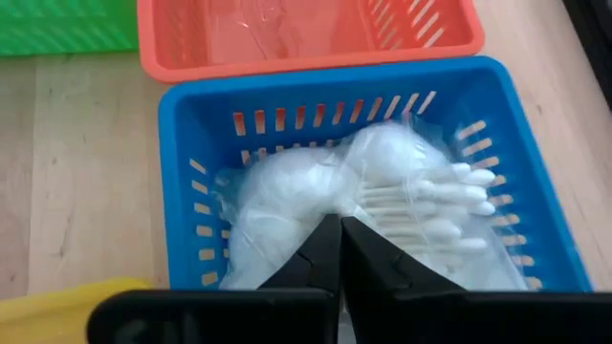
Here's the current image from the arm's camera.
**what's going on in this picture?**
a black gripper is over a blue plastic basket holding clear bags of white cotton swabs and fluffy white stuff, with other colorful plastic containers around it on a wooden surface.

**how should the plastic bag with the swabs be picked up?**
gently pinch the loose plastic

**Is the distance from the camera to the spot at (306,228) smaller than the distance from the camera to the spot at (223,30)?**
yes

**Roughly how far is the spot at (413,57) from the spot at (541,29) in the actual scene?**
131 mm

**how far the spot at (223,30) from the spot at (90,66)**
62 mm

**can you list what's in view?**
blue, red and green baskets, something yellow, bagged cotton swabs, white fluffy stuff, black gripper, wooden surface

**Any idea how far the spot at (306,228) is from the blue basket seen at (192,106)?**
51 mm

